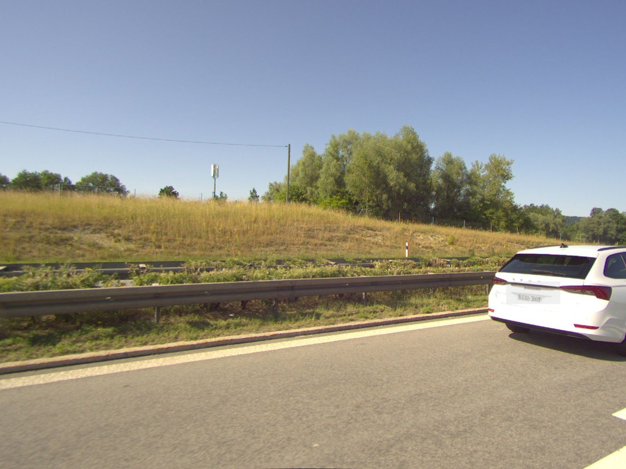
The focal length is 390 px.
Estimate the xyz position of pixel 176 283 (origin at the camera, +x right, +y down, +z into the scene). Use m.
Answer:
(-2.00, 0.70, 5.63)

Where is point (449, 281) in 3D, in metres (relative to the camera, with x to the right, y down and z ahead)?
(1.38, 0.46, 3.91)

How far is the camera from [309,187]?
5734 cm

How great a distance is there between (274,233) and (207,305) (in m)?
22.1

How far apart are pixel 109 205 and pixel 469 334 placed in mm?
26883

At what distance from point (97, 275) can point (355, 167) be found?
46.2 m

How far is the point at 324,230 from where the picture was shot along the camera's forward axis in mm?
31138

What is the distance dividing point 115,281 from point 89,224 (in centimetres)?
1999

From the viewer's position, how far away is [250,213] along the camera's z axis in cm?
2936

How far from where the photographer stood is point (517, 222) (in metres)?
67.7

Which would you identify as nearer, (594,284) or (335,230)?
(594,284)

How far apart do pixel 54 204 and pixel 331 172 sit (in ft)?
119

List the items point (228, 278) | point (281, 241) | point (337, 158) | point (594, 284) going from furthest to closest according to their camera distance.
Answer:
point (337, 158) → point (281, 241) → point (228, 278) → point (594, 284)

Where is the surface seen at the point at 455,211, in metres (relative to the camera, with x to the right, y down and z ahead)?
(23.87, -3.78, 64.92)

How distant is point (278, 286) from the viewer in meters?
6.54

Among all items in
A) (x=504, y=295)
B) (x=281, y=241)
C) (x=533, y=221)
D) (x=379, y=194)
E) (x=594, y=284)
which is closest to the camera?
(x=504, y=295)

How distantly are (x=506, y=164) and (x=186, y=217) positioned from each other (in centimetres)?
6201

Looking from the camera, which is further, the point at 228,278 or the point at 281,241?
the point at 281,241

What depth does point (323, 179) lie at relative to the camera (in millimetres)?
51810

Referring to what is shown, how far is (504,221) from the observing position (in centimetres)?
6747

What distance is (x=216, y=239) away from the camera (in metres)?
25.5

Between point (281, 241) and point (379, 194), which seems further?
point (379, 194)

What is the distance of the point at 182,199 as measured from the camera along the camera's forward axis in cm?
3103
